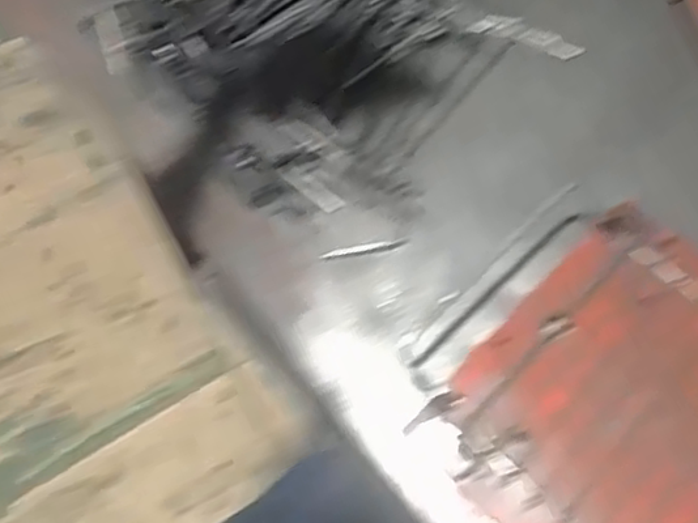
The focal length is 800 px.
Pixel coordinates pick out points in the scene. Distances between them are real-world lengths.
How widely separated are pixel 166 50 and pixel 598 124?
34.9 cm

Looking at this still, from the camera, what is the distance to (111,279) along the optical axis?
1.48 m

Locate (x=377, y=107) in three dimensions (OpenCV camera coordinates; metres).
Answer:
(0.025, -0.126, 0.653)

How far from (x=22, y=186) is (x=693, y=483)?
1413 mm

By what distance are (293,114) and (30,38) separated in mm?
1297

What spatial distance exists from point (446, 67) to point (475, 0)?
0.250 ft

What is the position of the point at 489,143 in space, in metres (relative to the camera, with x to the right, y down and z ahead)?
(0.113, -0.094, 0.625)

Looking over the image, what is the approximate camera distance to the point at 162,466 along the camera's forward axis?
1.27 metres

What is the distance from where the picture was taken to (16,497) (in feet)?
4.12

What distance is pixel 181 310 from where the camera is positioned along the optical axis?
1.40 m

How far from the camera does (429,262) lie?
1.913 ft

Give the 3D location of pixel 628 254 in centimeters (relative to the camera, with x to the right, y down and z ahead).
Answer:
(20.1, -0.5, 55.2)

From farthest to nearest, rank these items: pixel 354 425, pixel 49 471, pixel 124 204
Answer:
pixel 124 204, pixel 49 471, pixel 354 425

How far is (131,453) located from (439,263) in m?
0.86

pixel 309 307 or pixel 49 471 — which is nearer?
pixel 309 307

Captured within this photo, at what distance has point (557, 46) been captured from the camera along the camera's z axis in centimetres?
66.6

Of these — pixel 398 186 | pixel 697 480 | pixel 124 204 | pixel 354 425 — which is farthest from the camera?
pixel 124 204

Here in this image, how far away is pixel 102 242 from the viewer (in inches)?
59.63

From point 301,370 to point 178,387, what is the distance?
81.8 cm

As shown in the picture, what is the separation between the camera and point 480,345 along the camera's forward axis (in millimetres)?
540

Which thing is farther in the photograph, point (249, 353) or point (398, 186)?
point (249, 353)

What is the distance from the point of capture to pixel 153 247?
4.921ft

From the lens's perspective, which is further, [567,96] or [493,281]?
[567,96]
